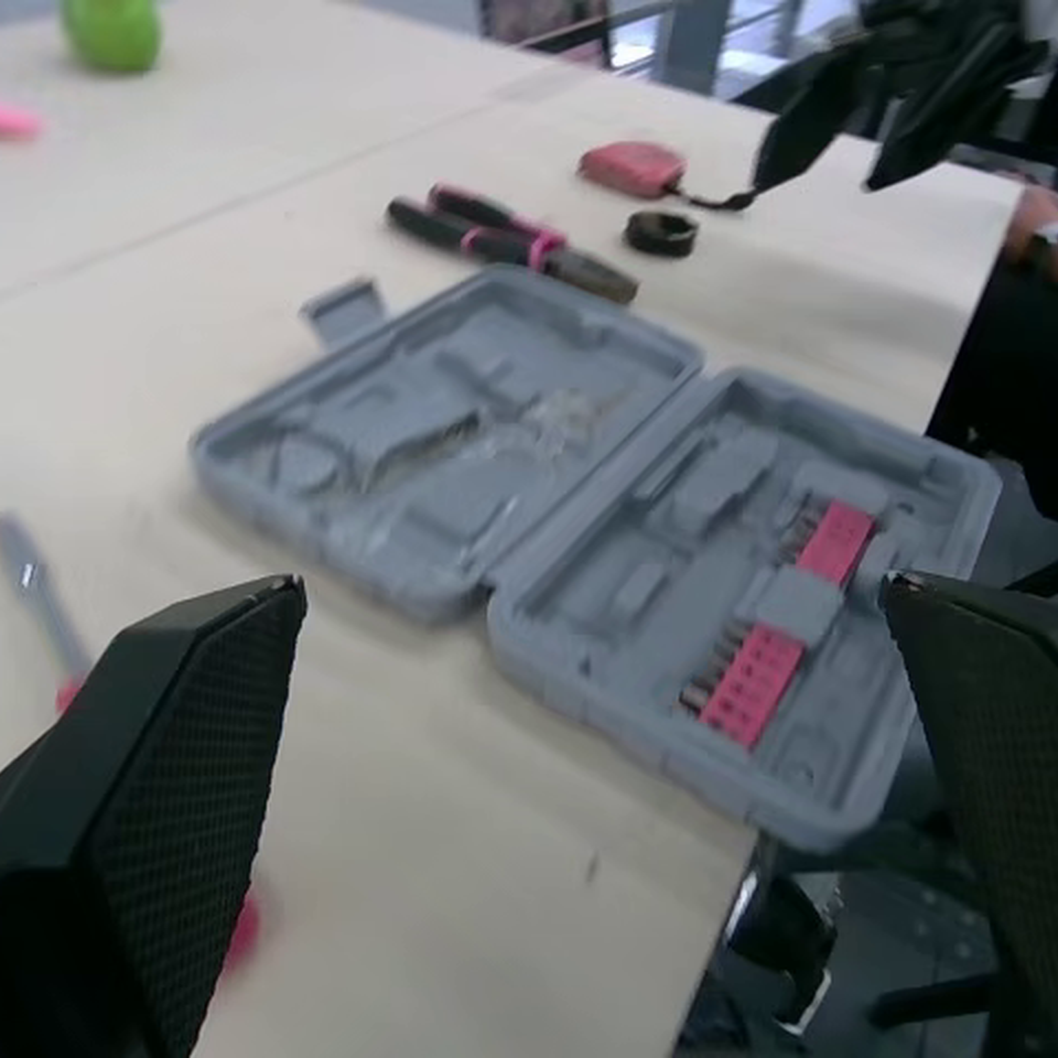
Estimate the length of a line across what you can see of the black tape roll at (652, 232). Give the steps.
Actual size ≈ 4.0 cm
Opposite edges: (627, 229), (695, 237)
Apparent size = √((695 − 627)² + (237 − 229)²) = 68 px
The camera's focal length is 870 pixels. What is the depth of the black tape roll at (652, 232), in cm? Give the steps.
Distance = focal length × actual size ÷ apparent size = 870 × 4.0 ÷ 68 = 51.2 cm
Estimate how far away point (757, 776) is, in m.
0.222
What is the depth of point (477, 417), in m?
0.346
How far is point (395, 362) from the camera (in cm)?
36.6
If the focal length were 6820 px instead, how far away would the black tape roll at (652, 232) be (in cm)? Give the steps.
Distance = focal length × actual size ÷ apparent size = 6820 × 4.0 ÷ 68 = 401.2 cm
